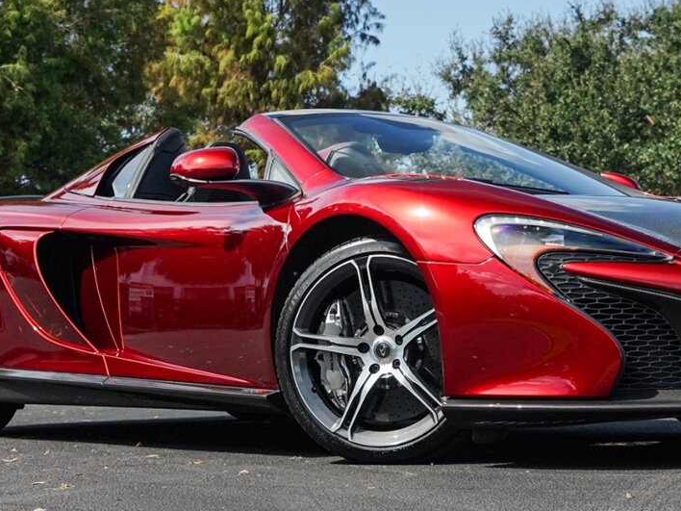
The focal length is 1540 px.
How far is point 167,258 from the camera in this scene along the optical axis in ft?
19.5

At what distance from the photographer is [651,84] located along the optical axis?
120 feet

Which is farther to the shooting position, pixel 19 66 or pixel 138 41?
pixel 138 41

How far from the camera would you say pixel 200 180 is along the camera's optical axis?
5.51 m

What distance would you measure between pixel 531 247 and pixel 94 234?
2.19 meters

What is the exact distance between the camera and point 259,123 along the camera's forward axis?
6.19 metres

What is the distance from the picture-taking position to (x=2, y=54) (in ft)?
91.7

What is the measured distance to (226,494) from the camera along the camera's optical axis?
4706mm

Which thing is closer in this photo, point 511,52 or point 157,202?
point 157,202

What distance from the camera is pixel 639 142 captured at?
36.2 m

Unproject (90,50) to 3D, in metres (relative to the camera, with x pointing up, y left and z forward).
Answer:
(4.11, 5.00, 30.99)

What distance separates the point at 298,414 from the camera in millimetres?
5397

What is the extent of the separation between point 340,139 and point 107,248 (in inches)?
42.2

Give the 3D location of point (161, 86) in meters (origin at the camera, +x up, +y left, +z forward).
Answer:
(4.61, 4.88, 41.96)

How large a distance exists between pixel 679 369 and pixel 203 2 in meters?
39.0

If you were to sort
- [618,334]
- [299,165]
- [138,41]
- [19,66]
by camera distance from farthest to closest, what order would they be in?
[138,41], [19,66], [299,165], [618,334]

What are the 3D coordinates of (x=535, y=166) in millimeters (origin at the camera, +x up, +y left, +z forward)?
(357, -778, 6102)

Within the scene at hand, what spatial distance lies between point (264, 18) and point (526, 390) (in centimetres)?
3776

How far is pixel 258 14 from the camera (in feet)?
137

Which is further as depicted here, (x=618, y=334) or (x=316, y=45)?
(x=316, y=45)

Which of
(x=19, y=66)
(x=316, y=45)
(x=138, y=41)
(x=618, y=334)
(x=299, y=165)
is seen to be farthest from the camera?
(x=316, y=45)

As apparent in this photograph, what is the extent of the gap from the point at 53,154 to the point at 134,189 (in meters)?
22.7

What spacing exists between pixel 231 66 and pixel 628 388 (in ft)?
125
